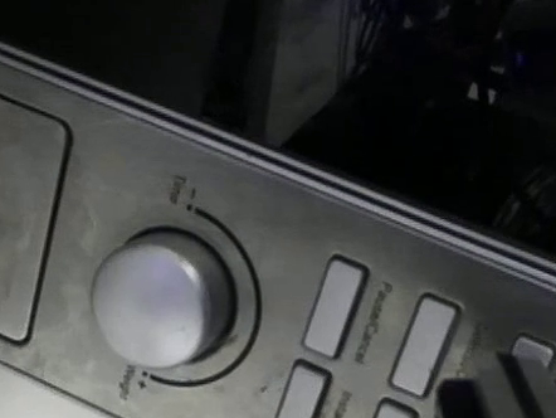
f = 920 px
Splitting the photo down the middle, which half would be wrong to throw away if the dial is needed, left or right? Return JSON.
Answer:
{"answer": "left"}
In the picture, is moving to the dial from the centre a move towards or away from the right edge? Return JSON.
Answer:
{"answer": "away from"}
